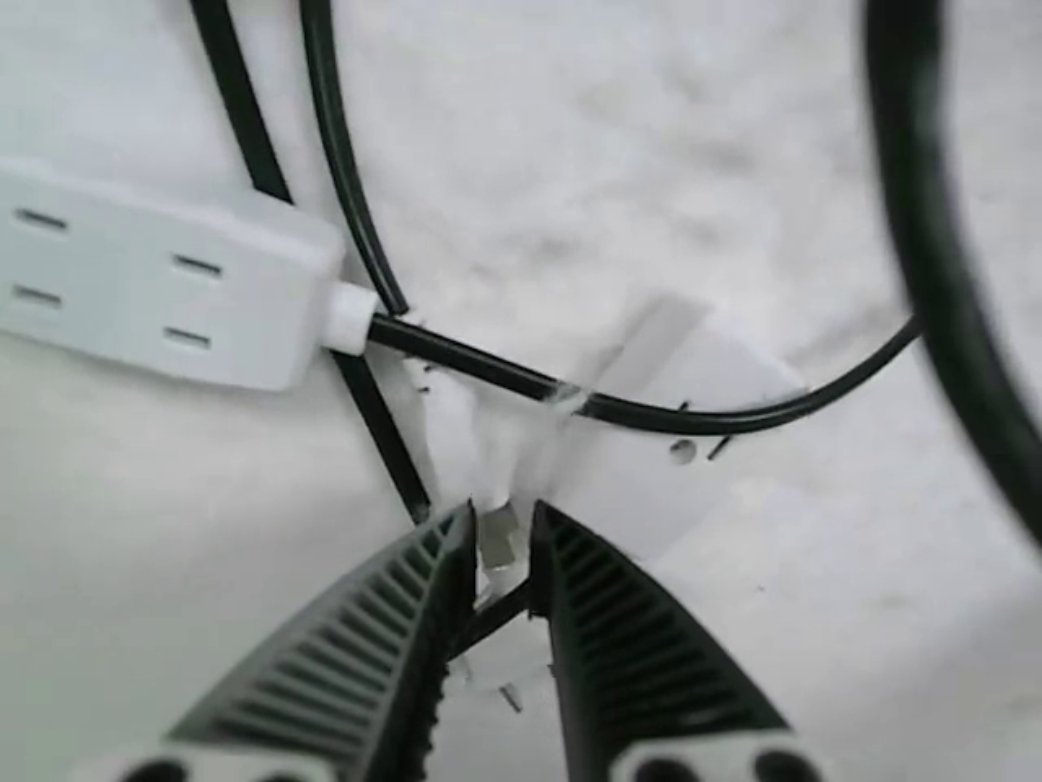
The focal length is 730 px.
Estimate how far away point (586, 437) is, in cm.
15.4
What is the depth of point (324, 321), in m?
0.133
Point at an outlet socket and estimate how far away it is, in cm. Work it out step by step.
Position in the image: (155, 294)
Edges: (149, 368), (174, 188)
Span in the image = √((174 − 149)² + (368 − 188)²) = 182 px
Physical span ≈ 3.1 cm
Distance from the camera = focal length × physical span ÷ span in the image = 730 × 3.1 ÷ 182 = 12.4 cm
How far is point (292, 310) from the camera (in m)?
0.127
